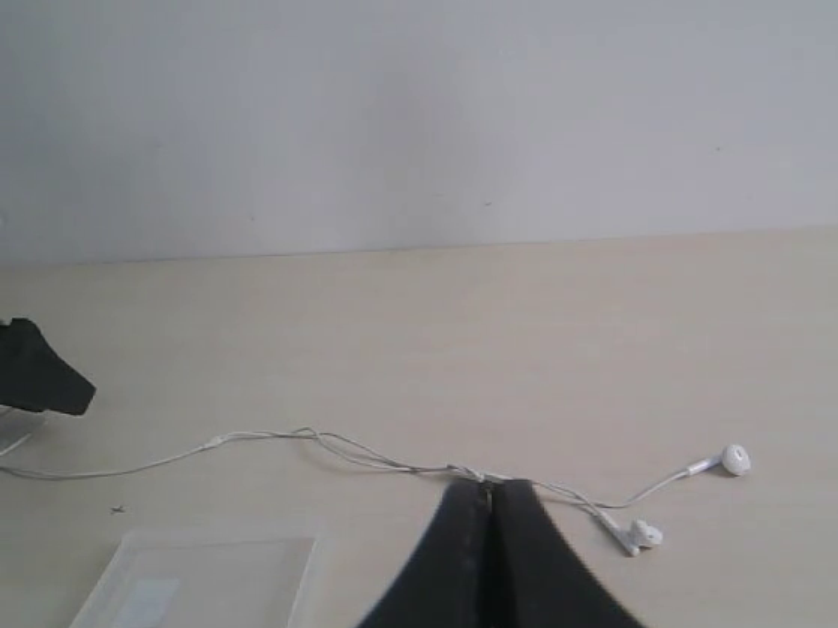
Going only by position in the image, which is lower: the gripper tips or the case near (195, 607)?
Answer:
The case near (195, 607) is lower in the image.
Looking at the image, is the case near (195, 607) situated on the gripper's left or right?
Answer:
Left, no doubt.
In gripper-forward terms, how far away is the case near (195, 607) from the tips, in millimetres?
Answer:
201 millimetres.
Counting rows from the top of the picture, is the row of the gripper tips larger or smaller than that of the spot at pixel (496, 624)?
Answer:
The row number is smaller for the gripper tips.
